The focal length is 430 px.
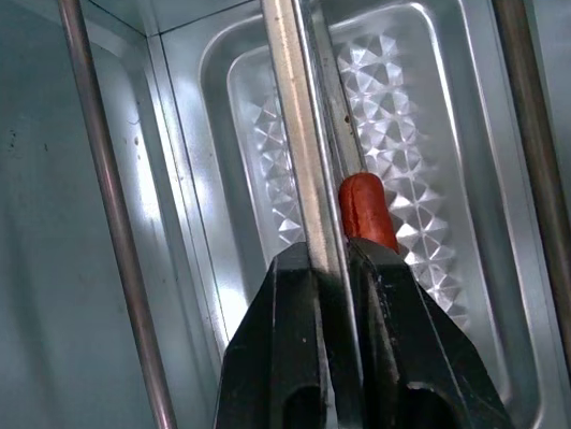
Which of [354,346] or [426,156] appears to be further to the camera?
[426,156]

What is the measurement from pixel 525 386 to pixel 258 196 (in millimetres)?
178

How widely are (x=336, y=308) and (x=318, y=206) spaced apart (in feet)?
0.059

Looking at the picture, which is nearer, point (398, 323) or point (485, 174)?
point (398, 323)

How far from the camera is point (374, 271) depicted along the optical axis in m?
0.073

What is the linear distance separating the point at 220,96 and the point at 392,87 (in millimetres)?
98

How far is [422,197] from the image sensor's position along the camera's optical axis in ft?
0.762

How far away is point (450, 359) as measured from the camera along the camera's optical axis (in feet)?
0.203

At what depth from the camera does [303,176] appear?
0.077m

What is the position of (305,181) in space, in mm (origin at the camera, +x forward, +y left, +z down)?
(76, -4, -6)

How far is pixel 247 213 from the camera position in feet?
0.827

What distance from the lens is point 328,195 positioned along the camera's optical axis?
77mm

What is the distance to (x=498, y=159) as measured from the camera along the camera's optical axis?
219 mm

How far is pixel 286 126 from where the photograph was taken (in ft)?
0.253

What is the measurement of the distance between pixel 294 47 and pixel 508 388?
23.3 cm

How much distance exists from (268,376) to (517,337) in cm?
21.1

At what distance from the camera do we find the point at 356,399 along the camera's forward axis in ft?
0.235

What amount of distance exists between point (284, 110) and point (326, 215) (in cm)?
2.0

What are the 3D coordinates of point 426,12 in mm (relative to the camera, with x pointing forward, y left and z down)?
(227, -75, -108)

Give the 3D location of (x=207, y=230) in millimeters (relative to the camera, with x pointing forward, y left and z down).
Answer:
(254, 47, 10)

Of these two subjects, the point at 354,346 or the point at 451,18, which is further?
the point at 451,18
